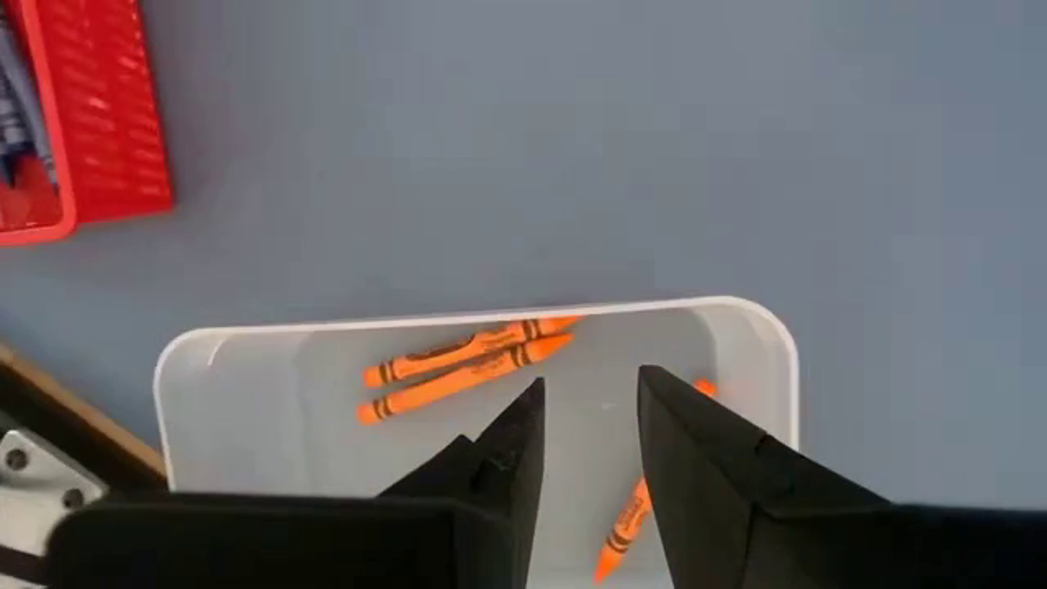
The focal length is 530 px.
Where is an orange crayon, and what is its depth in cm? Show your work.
Pixel: (401, 401)
Edge pixels: (358, 418), (571, 338)
Size in the image = sqrt((571 - 358)^2 + (418 - 338)^2) = 228 px
Physical size: about 9.5 cm
Depth = focal length * physical size / size in the image = 530 * 9.5 / 228 = 22.1 cm
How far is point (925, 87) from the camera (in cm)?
18.2
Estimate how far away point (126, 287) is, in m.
0.233
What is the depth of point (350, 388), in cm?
22.2
